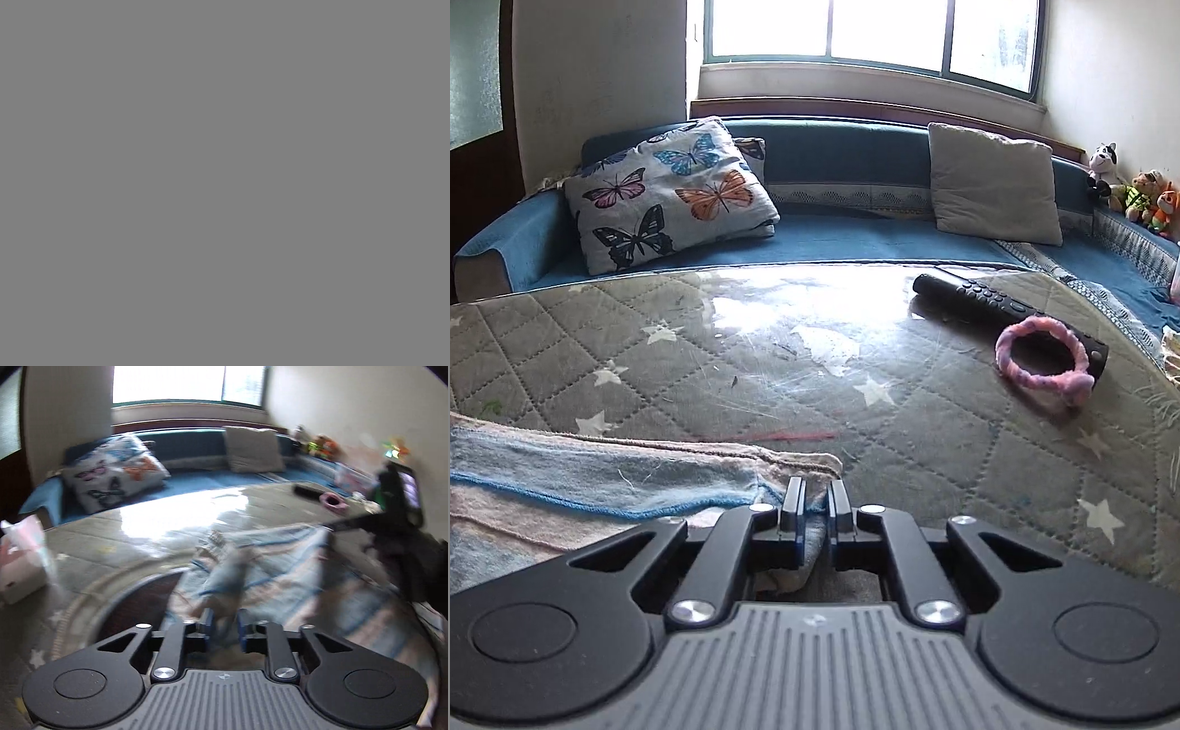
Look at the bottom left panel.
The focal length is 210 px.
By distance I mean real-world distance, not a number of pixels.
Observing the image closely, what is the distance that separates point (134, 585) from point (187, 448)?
5.451 feet

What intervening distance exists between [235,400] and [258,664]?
10.006 ft

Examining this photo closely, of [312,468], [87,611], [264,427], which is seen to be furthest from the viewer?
[264,427]

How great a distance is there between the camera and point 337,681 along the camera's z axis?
0.173ft

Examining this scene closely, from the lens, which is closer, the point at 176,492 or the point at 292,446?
the point at 176,492

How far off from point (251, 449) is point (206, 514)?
1680mm

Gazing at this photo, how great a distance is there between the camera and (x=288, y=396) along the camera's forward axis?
1959mm

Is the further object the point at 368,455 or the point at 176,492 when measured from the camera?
the point at 368,455

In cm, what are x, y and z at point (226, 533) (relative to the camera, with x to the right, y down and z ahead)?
(0.1, -4.7, 33.4)

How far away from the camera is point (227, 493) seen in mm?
463

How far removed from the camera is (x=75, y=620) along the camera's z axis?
0.181 meters

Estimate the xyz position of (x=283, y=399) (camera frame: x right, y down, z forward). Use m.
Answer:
(0.758, -2.152, 2.050)

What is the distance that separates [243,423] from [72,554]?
8.242ft

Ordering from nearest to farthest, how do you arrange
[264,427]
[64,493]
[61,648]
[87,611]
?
[61,648] → [87,611] → [64,493] → [264,427]

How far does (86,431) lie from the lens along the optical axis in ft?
3.662

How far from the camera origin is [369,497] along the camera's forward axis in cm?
146.8

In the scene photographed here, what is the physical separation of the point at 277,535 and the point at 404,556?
0.675 ft

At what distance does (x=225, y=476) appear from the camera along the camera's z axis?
161.0 centimetres

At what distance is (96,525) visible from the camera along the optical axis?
1.066 feet

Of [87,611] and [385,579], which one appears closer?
[87,611]

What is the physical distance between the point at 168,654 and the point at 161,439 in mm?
1745

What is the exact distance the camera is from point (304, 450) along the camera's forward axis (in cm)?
200.3

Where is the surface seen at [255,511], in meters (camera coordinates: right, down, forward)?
(0.058, -0.101, 0.404)
